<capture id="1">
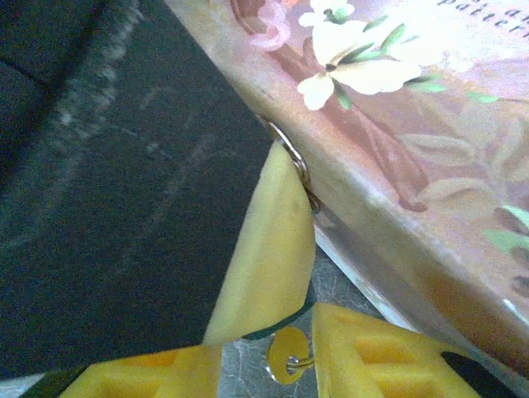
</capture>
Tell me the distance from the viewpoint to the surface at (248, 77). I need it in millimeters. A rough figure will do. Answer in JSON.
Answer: {"result_mm": 79}
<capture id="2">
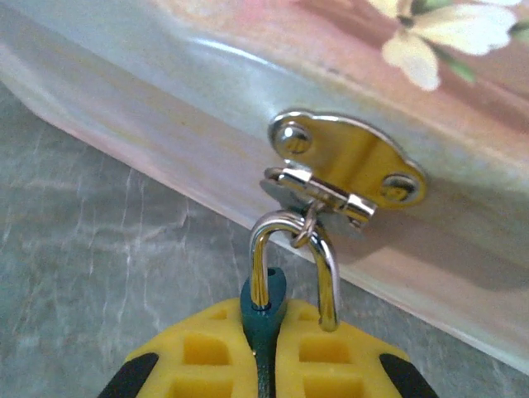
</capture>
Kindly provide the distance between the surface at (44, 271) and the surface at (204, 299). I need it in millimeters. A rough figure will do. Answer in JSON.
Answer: {"result_mm": 54}
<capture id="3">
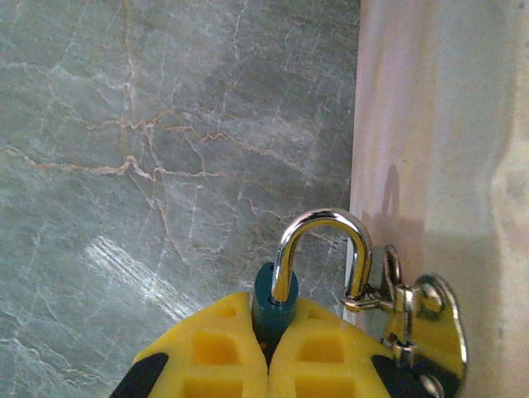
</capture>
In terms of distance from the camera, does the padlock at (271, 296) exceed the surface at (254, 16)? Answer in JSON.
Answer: {"result": false}
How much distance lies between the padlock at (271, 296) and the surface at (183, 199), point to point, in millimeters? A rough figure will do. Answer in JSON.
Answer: {"result_mm": 67}
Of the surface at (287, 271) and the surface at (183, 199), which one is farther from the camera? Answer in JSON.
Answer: {"result": "surface at (183, 199)"}
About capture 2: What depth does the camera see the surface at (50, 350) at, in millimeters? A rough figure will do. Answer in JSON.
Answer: {"result_mm": 99}
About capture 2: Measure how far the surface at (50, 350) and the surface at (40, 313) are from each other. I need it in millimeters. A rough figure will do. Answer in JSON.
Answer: {"result_mm": 12}
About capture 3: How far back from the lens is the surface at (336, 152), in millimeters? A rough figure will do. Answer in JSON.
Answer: {"result_mm": 127}
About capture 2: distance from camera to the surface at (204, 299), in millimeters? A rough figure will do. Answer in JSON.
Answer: {"result_mm": 108}
